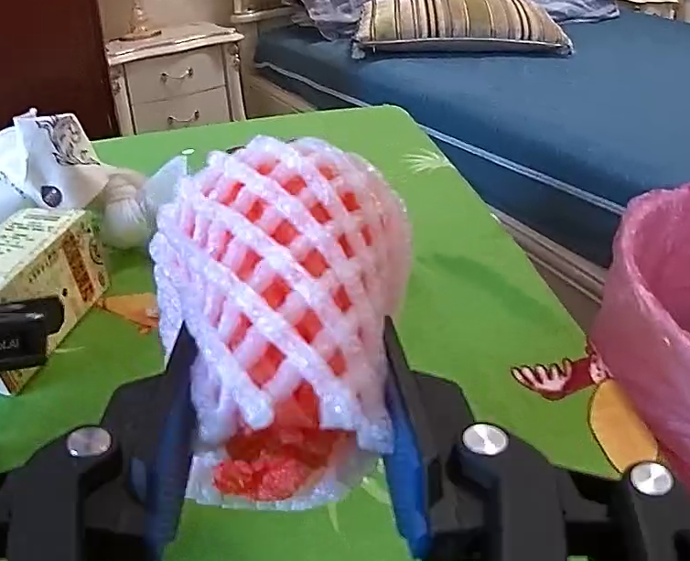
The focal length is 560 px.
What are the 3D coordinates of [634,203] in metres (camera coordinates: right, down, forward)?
(0.175, -0.040, 0.306)

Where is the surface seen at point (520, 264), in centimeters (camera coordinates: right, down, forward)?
(10.1, -0.7, 31.4)

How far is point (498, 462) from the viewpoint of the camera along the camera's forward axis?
77mm

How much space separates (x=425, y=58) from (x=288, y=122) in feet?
2.847

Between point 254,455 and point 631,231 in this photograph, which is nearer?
point 254,455

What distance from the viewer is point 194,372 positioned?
0.332ft

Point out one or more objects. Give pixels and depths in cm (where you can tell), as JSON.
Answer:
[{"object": "bed", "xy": [657, 117], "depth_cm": 87.2}, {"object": "foam fruit net", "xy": [282, 291]}]

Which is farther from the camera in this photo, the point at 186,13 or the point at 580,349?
the point at 186,13

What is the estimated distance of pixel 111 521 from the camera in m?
0.067

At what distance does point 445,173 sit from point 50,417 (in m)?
0.319

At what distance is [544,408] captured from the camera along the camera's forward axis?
0.225 meters

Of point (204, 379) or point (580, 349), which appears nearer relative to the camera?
point (204, 379)

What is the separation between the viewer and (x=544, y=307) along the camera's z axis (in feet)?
0.919

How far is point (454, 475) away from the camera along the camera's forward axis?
0.079 metres

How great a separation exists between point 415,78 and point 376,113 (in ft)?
2.234

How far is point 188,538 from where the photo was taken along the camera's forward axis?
0.183 m

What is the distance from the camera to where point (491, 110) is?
0.968 m

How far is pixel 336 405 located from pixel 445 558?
3.2 centimetres
